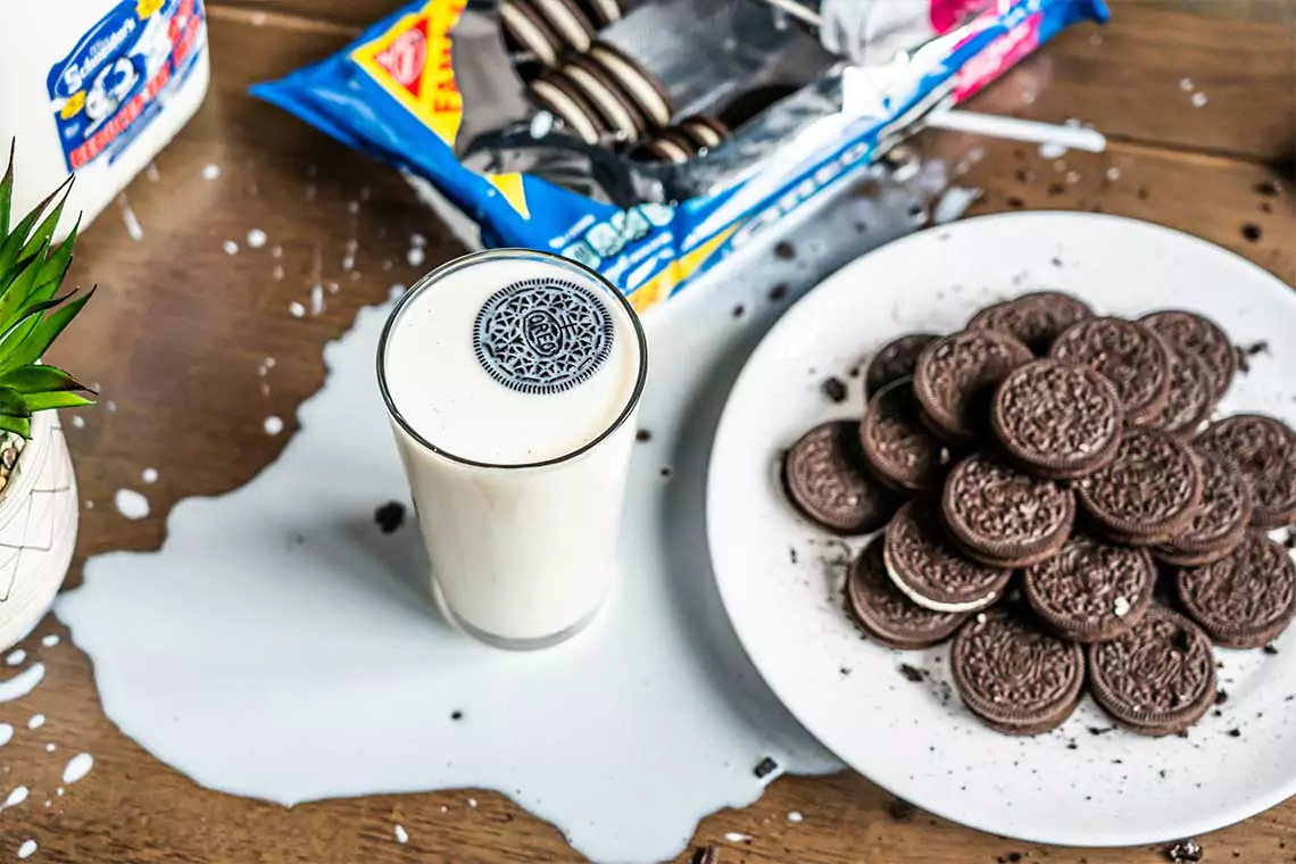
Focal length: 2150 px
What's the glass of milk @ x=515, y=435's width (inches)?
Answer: 2.9 in
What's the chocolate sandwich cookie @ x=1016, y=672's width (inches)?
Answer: 1.9 in
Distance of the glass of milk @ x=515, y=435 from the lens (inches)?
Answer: 25.7 in
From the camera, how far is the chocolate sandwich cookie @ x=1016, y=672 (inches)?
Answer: 29.5 in
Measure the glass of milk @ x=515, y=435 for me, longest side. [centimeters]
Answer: 12.4 cm
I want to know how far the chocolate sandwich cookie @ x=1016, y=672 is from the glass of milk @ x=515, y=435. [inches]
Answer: 8.3 in
